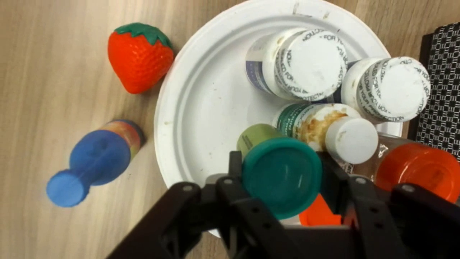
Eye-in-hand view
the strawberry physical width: 0.04 m.
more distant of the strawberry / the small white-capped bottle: The strawberry.
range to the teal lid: 0.16 m.
